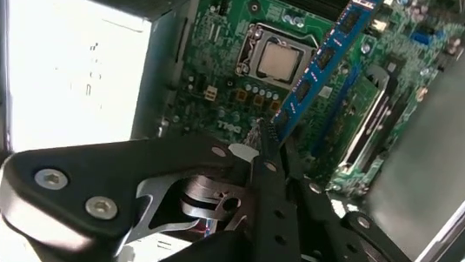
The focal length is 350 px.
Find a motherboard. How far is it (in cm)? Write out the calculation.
Position in the image: (262, 22)
Edge pixels: (190, 26), (426, 89)
Span in pixels = √((426 - 190)² + (89 - 26)²) = 244 px
Physical span ≈ 24.3 cm
Depth = focal length · physical span / span in pixels = 350 · 24.3 / 244 = 34.9 cm
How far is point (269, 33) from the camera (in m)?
0.321
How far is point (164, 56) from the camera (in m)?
0.278
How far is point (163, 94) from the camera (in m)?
0.349
